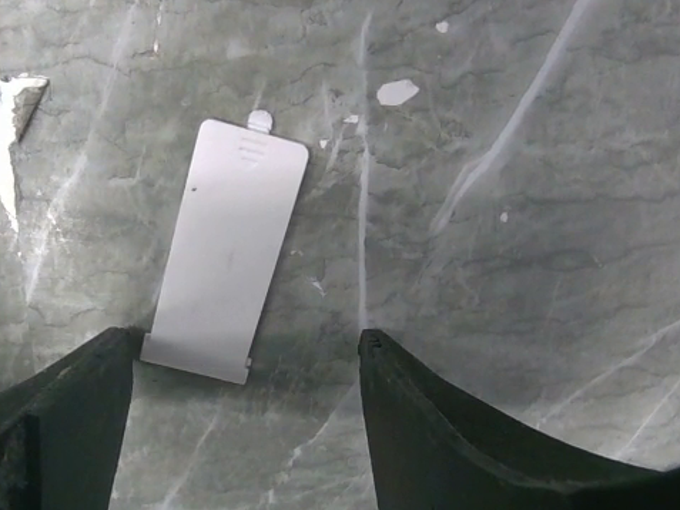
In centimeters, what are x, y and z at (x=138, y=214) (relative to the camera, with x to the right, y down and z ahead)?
(-4.6, -0.9, 13.6)

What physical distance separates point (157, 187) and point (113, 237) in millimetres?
16

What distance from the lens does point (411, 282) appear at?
150 mm

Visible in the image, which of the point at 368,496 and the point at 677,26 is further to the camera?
the point at 368,496

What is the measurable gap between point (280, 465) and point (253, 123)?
0.092 metres

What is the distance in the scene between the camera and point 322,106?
0.434ft

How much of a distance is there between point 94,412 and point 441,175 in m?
0.088

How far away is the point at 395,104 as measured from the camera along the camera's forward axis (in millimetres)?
134

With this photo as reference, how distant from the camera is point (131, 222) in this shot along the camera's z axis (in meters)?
0.137

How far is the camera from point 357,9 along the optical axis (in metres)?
0.126

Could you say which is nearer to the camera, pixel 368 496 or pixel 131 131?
pixel 131 131

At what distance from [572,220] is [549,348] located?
0.034m

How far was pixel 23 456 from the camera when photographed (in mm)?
78

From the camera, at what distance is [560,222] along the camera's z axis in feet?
0.485

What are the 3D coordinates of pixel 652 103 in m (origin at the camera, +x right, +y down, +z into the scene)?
(0.066, -0.032, 0.140)

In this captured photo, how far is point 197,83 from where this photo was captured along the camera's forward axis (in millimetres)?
127

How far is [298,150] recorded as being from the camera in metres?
0.133

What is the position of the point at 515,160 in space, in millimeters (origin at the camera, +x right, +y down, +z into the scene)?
(38, -21, 141)

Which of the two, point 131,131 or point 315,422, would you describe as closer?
point 131,131

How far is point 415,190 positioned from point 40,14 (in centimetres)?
8.7

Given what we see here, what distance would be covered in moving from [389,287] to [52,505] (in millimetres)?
88
